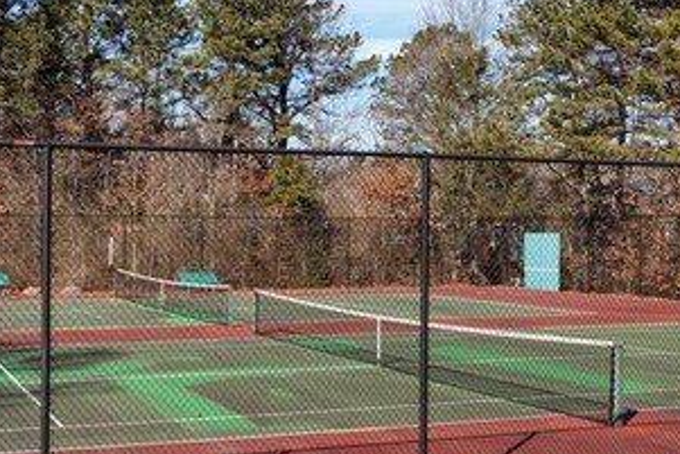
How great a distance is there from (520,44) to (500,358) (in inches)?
958

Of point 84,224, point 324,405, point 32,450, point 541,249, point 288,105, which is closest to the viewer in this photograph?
point 32,450

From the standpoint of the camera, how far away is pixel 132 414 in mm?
12901

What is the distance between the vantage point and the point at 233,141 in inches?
1592

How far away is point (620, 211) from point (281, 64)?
45.3ft

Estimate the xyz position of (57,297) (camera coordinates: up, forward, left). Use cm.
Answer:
(-165, 2484, 665)

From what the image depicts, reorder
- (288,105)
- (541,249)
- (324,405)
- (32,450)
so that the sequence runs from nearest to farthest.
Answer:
(32,450) < (324,405) < (541,249) < (288,105)

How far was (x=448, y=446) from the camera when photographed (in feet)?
36.1

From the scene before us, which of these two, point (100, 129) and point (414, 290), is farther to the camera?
point (100, 129)

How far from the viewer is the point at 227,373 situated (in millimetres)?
16238

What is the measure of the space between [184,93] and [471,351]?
22630 mm

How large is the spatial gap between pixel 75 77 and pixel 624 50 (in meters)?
20.0

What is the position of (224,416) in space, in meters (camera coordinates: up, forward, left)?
(-2.22, 12.67, 1.36)

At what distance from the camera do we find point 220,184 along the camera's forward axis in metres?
36.3

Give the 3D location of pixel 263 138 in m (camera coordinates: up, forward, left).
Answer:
(3.39, 40.69, 2.96)

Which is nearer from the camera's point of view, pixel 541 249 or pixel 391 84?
pixel 541 249

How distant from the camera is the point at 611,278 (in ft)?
111

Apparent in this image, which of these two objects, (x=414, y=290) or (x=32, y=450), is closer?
(x=32, y=450)

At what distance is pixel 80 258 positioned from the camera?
25776 millimetres

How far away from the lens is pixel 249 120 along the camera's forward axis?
4050 cm

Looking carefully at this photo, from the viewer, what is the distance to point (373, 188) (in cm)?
3646

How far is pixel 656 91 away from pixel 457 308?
11595 mm

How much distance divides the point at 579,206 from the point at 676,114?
4.92 m
